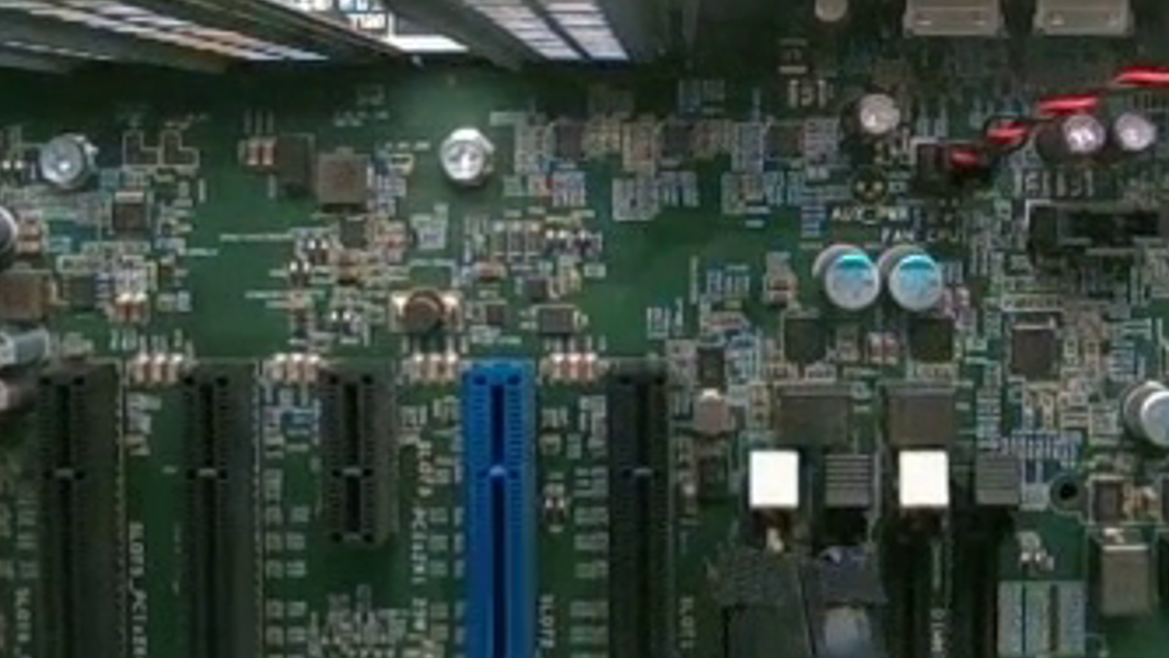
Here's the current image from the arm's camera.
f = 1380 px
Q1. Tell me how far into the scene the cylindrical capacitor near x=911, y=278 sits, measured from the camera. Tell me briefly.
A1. 197 millimeters.

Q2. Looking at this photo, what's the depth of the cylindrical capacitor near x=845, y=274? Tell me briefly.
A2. 197 millimeters or so.

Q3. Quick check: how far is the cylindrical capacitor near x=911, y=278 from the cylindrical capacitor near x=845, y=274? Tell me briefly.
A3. It's about 9 millimeters.

